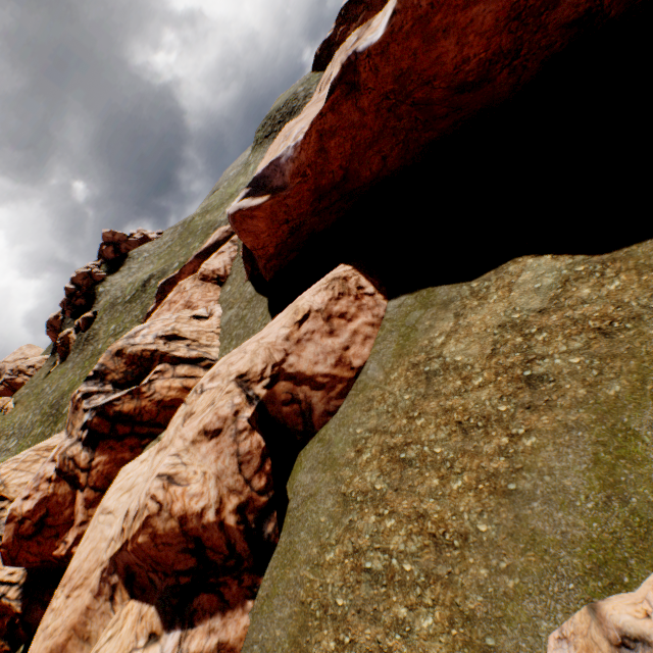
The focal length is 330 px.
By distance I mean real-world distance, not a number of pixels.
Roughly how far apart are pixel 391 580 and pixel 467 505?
8.88 ft

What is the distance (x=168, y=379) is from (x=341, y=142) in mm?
17804

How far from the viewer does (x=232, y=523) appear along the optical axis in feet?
35.1

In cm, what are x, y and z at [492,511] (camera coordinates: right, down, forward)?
(392, 438, 773)

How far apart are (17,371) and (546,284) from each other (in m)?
89.3

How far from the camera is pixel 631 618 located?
16.3 feet

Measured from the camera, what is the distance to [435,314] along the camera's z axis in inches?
485

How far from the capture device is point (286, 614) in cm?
930

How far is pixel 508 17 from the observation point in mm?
12805

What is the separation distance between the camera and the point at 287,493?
11844 millimetres

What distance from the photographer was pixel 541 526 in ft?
23.0

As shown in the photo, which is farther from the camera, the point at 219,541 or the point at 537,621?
the point at 219,541

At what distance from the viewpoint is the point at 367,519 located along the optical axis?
9.53 metres

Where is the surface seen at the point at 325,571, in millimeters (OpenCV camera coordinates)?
(-15, 7034, 9359)

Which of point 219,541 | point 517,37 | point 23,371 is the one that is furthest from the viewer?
point 23,371

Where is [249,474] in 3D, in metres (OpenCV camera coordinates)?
(-2.76, 5.32, 11.70)

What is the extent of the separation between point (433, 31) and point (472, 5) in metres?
1.51

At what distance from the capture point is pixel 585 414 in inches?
299

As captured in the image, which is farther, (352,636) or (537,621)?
(352,636)

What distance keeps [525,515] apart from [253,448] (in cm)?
858

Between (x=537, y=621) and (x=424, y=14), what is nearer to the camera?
(x=537, y=621)

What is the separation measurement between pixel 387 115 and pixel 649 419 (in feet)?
53.6

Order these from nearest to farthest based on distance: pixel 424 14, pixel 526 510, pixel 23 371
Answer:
pixel 526 510
pixel 424 14
pixel 23 371
